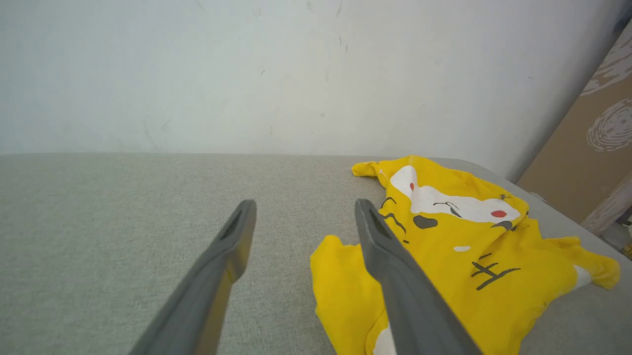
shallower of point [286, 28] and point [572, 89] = Point [286, 28].
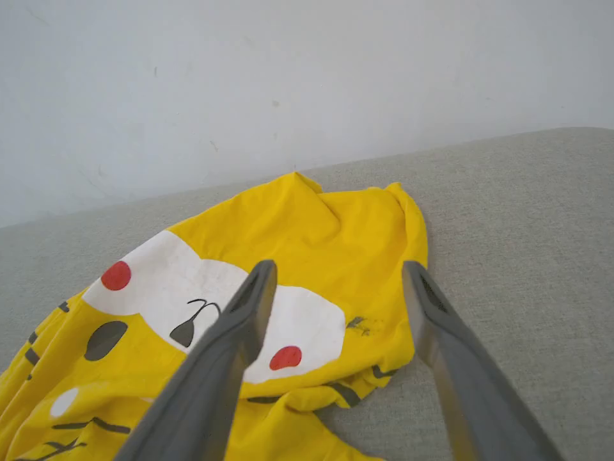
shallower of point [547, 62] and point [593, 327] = Point [593, 327].
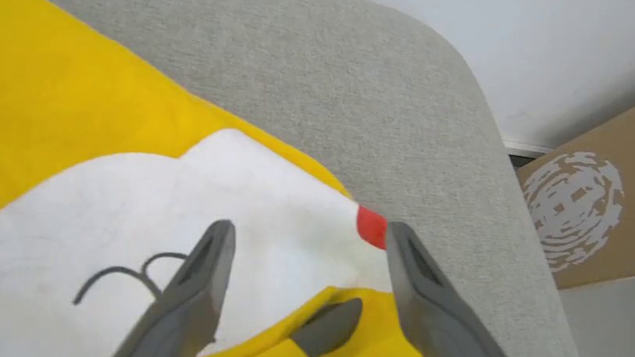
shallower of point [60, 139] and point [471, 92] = Point [60, 139].
